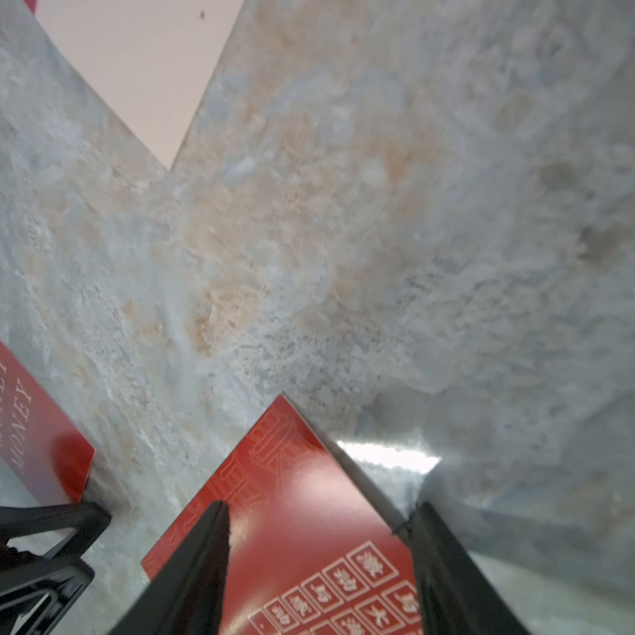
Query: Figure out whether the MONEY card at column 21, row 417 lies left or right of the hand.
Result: Left
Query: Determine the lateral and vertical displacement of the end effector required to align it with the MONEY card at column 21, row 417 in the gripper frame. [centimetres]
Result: Left: 16.8 cm, down: 4.5 cm
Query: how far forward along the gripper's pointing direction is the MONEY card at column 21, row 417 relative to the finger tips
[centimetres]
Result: 8.7 cm
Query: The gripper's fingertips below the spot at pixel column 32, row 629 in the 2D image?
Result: No
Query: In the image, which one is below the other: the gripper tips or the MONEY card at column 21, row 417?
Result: The gripper tips
